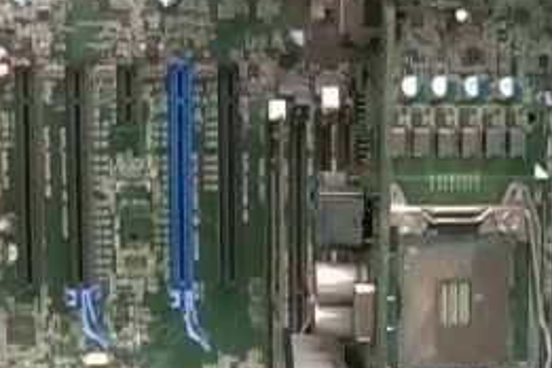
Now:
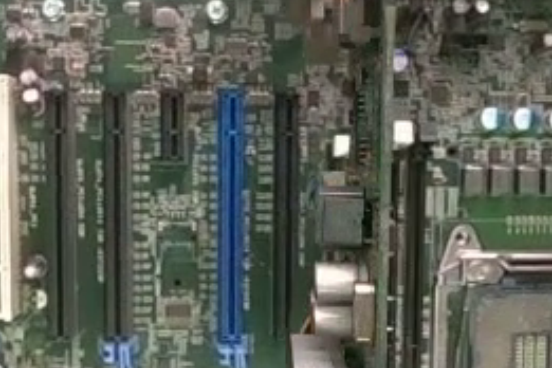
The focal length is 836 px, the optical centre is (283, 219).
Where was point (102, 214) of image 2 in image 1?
[66, 176]
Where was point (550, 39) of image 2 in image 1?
[462, 14]
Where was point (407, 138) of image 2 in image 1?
[337, 104]
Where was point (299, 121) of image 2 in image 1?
[240, 91]
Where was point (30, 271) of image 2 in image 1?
[2, 226]
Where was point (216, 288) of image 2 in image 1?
[169, 241]
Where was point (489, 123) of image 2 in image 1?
[410, 91]
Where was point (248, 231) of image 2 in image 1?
[197, 190]
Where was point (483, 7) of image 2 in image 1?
out of view
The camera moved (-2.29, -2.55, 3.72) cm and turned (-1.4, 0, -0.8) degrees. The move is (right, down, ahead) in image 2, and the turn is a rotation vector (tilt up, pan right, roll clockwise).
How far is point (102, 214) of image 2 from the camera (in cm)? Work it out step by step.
Match in image 1: (66, 176)
Lens distortion: small
Corrected for the turn = (66, 176) rotated by (1.4, 0, 0.8) degrees = (66, 152)
Disparity in y = 152 - 214 = -62 px
Pixels from centre = 152 - 219 = -67 px
Depth = (focal length * move down - pixels from centre * move ahead) / disparity = (836 * (-2.55) - (-67) * 3.72) / (-62) = (-2131.8 - (-249.24)) / (-62) = -1882.56 / (-62) = 30.4 cm
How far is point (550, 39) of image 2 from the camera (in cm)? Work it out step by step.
Match in image 1: (462, 14)
Lens distortion: small
Corrected for the turn = (462, 14) rotated by (1.4, 0, 0.8) degrees = (466, -5)
Disparity in x = 466 - 550 = -84 px
Pixels from centre = 466 - 283 = 183 px
Depth = (focal length * move right - pixels from centre * move ahead) / disparity = (836 * (-2.29) - 183 * 3.72) / (-84) = (-1914.44 - 680.76) / (-84) = -2595.2 / (-84) = 30.9 cm
